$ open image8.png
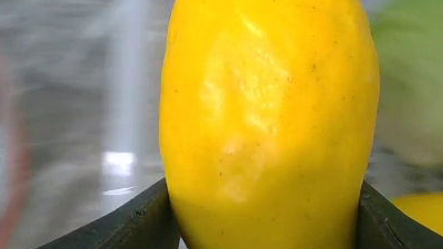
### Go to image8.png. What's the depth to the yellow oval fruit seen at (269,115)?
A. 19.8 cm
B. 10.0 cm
B. 10.0 cm

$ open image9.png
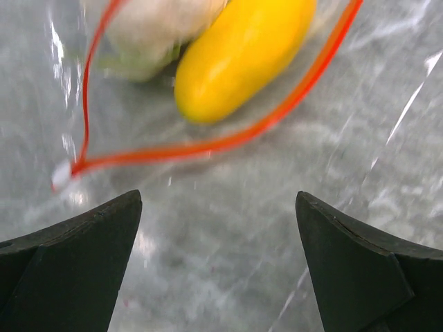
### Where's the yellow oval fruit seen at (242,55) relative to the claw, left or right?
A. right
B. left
A. right

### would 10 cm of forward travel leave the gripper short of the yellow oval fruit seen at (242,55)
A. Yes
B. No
B. No

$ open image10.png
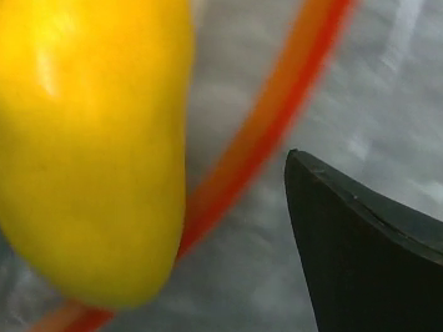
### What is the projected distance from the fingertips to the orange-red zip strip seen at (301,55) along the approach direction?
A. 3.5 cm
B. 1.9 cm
A. 3.5 cm

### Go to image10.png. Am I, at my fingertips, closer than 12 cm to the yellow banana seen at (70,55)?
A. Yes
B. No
A. Yes

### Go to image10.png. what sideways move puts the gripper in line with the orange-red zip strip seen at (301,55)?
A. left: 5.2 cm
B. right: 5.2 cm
B. right: 5.2 cm

